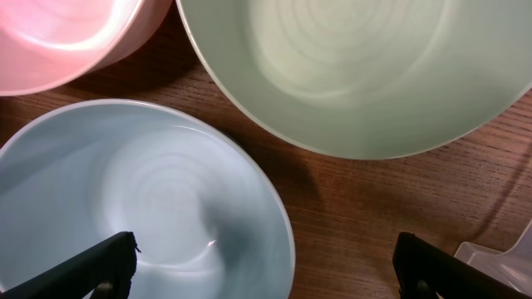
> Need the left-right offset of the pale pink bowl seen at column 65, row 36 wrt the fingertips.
Approximately 9 cm to the left.
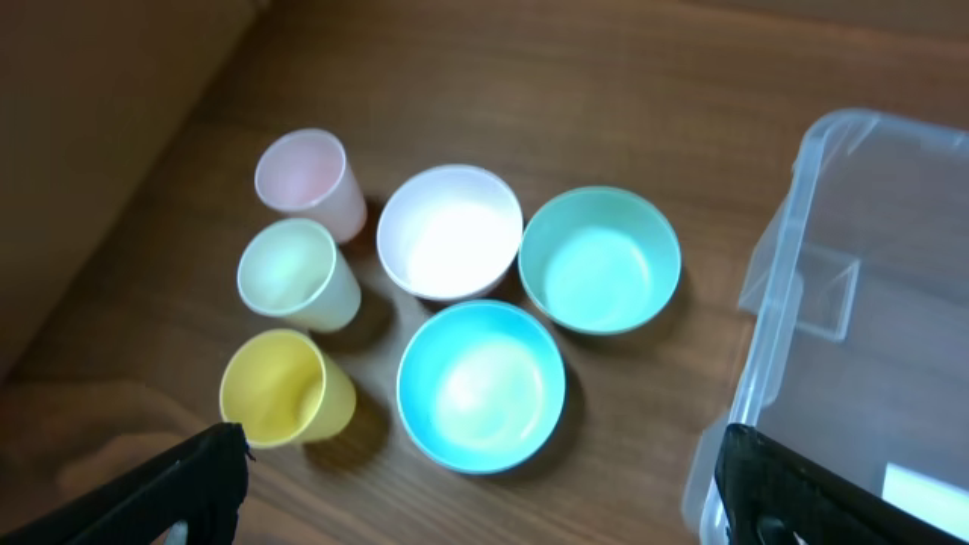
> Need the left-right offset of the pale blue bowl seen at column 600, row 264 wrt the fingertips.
Approximately 10 cm to the right.
